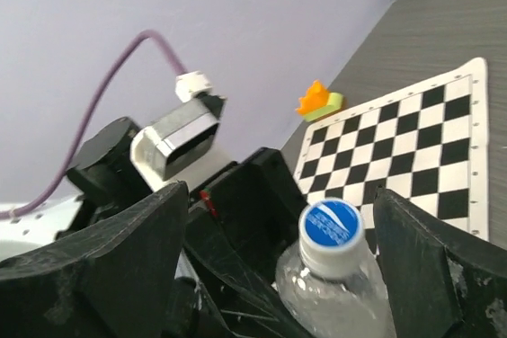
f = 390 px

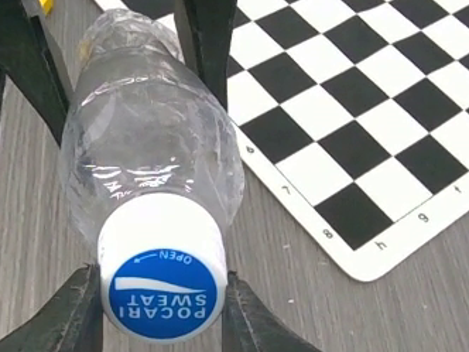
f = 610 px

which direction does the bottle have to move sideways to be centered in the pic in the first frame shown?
left
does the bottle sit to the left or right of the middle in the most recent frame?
left
